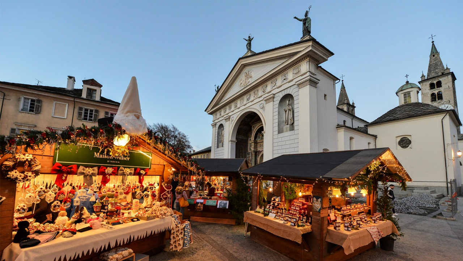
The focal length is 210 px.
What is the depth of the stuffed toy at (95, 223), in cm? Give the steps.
Edges: (87, 220), (102, 220)
Real size ≈ 35.8 cm
Size in the image = 102 - 87 = 15 px
Distance = focal length * real size / size in the image = 210 * 35.8 / 15 = 501.2 cm
